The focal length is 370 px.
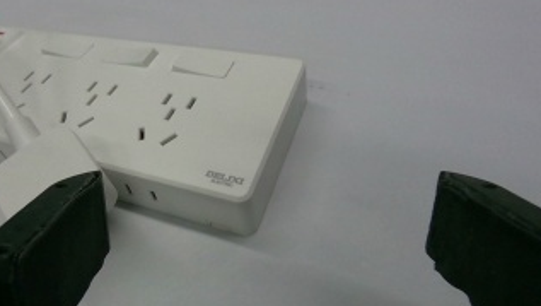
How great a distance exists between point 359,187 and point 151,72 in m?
0.114

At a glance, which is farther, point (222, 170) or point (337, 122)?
point (337, 122)

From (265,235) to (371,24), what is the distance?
0.160m

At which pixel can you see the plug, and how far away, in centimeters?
[45,170], 11.9 centimeters

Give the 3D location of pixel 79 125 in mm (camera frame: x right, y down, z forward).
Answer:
(-87, -13, 161)

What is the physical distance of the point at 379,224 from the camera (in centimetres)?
15.0

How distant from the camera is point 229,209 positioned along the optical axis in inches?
5.44

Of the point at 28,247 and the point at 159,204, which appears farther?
the point at 159,204

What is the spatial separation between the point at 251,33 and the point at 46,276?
0.210 m

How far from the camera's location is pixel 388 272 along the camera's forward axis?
0.137 meters

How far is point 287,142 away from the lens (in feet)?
0.563

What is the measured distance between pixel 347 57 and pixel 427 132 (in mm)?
68

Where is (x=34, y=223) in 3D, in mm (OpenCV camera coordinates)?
(-44, 13, 65)

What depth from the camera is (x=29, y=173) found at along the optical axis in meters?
0.118

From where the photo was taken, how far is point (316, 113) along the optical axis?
0.193m

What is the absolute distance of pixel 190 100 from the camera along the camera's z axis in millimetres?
167

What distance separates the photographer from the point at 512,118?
18.3 cm

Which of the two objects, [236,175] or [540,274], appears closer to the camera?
[540,274]
